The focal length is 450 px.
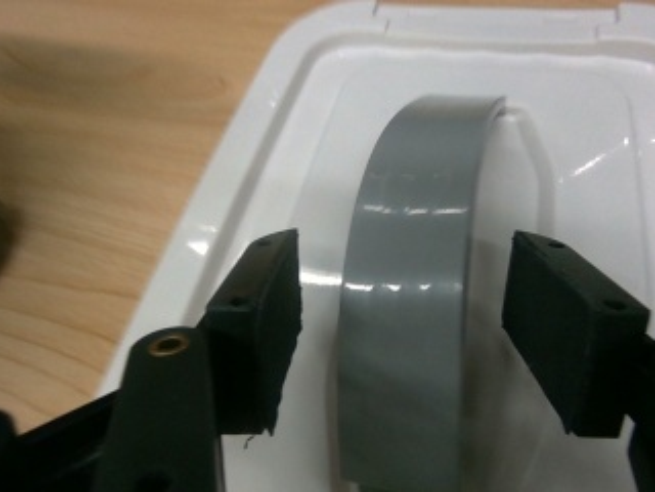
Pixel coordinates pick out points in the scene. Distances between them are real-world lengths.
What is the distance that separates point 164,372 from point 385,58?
160 mm

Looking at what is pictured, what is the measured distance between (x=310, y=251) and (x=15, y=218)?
0.117 metres

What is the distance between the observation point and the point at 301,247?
0.145 m

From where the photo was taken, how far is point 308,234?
146 mm

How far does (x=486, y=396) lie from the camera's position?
11.2 centimetres

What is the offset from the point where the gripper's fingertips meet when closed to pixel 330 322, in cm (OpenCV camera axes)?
(-1.6, 1.3, 1.5)

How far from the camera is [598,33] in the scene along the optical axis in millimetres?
167

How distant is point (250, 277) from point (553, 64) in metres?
0.151

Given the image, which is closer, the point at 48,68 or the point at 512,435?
the point at 512,435

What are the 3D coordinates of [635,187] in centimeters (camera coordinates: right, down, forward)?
(9.7, -1.8, 13.2)

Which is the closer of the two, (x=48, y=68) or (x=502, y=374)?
(x=502, y=374)

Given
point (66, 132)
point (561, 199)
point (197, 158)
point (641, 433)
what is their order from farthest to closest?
point (66, 132), point (197, 158), point (561, 199), point (641, 433)

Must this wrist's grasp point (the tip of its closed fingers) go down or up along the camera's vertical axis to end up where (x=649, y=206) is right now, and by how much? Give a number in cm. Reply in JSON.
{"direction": "up", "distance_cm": 2.1}

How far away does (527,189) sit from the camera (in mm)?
139

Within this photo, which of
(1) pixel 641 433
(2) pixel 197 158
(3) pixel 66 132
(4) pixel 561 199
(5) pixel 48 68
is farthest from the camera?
(5) pixel 48 68

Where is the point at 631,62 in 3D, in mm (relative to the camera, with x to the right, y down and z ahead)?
(114, -69, 158)

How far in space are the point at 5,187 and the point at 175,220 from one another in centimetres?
7.9

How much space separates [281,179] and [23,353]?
0.323 ft

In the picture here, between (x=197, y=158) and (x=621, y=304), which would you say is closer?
(x=621, y=304)

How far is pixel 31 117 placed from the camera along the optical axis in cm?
20.4

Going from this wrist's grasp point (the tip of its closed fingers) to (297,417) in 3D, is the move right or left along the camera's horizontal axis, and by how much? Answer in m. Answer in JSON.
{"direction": "left", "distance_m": 0.025}

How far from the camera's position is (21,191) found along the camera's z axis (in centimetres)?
18.1

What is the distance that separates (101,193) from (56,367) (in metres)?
0.066

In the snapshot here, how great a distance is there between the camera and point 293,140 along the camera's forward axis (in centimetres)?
16.9

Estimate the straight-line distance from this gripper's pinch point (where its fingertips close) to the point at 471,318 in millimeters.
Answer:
23

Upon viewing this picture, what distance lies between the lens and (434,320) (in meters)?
0.076

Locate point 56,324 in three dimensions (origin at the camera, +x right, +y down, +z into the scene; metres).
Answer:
(-0.086, 0.025, 0.148)
